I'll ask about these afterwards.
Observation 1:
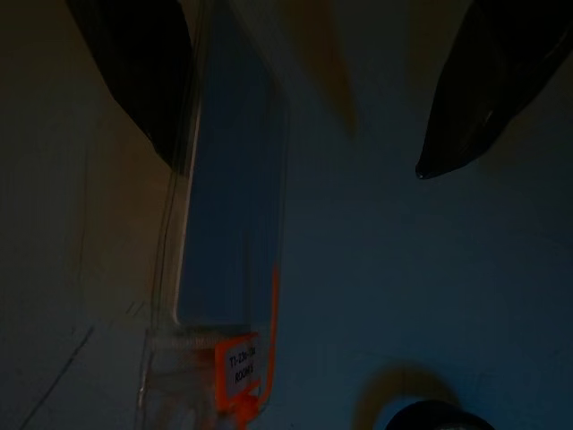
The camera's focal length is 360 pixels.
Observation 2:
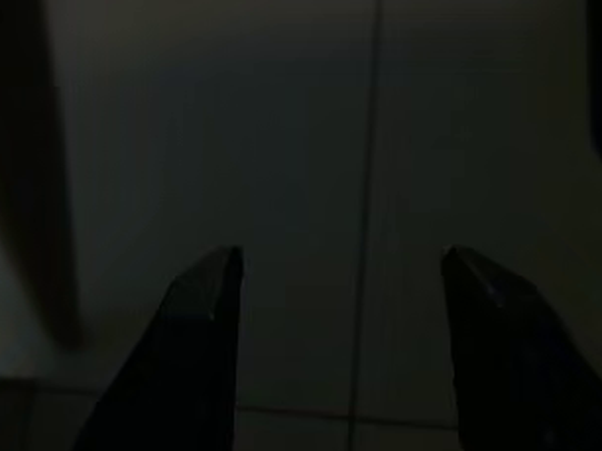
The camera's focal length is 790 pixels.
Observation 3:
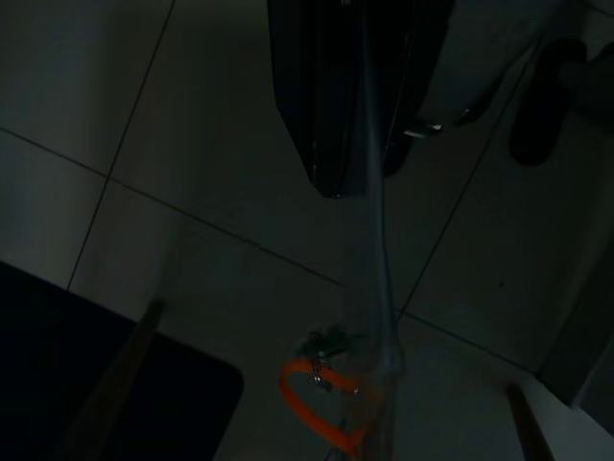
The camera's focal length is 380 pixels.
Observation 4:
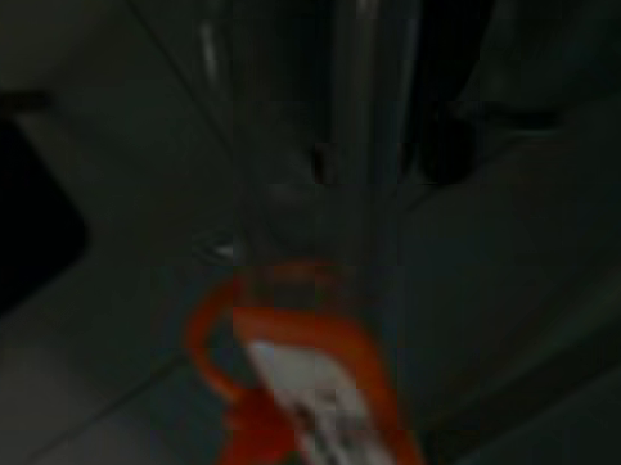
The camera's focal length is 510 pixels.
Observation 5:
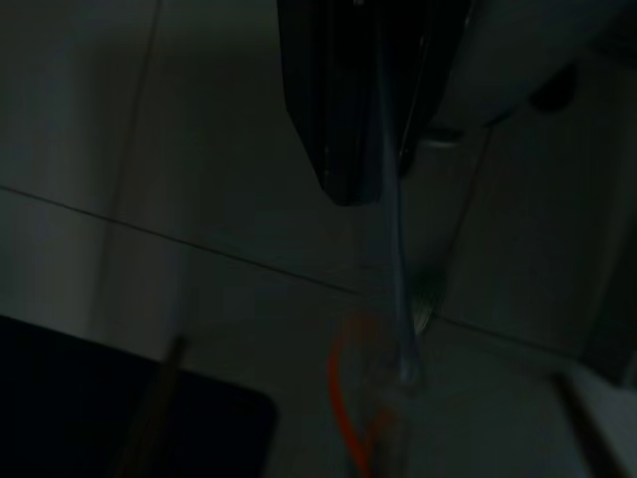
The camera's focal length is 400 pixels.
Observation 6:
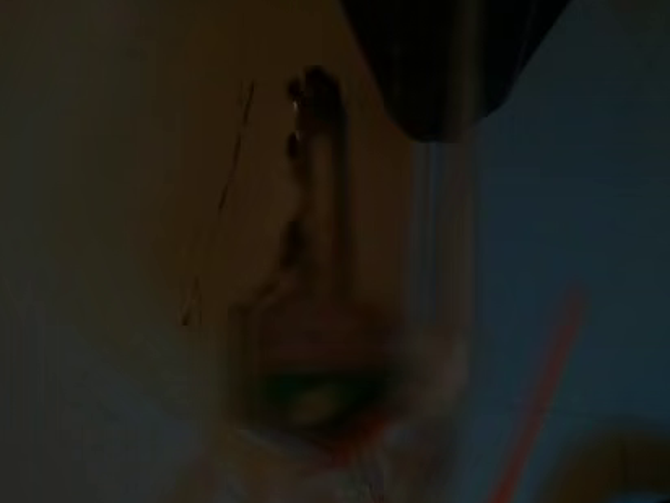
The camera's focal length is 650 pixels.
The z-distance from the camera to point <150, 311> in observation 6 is 4.1 inches.
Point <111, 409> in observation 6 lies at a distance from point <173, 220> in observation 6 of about 1.2 inches.
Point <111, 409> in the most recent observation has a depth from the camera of 4.1 inches.
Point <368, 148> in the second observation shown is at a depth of 28.5 inches.
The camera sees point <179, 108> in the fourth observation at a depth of 27.2 inches.
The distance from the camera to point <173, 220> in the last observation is 4.0 inches.
